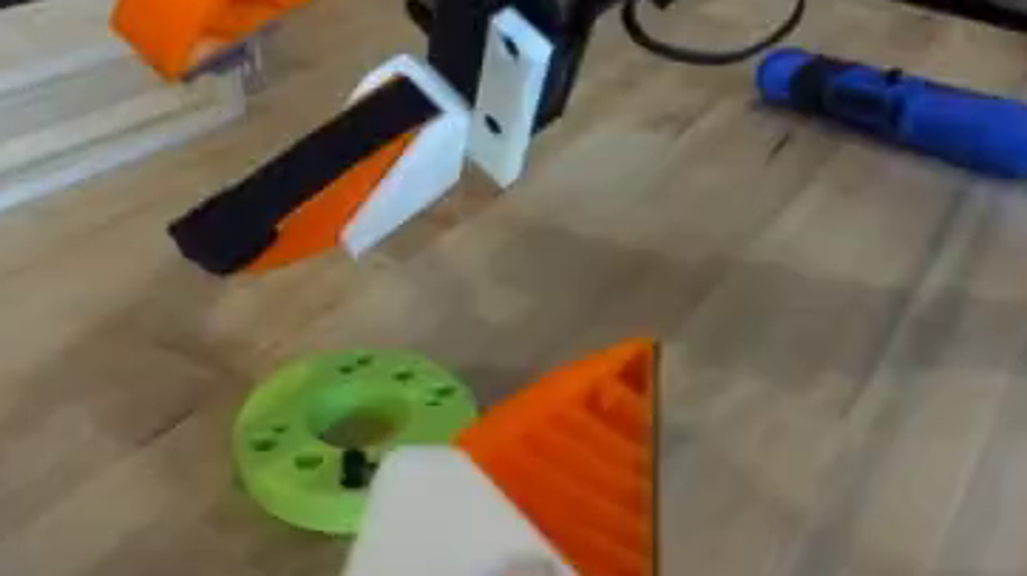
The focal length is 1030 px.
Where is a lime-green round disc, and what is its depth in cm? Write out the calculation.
Pixel: (373, 401)
Edges: (260, 504), (416, 356)
Size in pixels = √((416 − 260)² + (504 − 356)²) = 215 px
Physical size ≈ 8.5 cm
Depth = focal length × physical size / size in pixels = 1030 × 8.5 / 215 = 40.7 cm
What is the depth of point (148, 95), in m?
0.58
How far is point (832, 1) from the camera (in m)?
0.91
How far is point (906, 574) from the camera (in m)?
0.38
